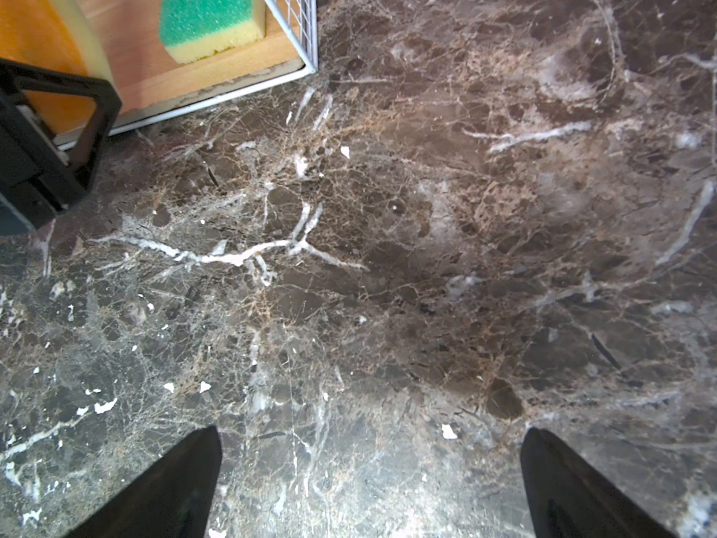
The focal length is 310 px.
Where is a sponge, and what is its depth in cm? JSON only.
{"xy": [212, 19], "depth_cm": 19.7}
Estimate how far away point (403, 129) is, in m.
0.19
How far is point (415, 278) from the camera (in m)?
0.17
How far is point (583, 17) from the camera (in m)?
0.17
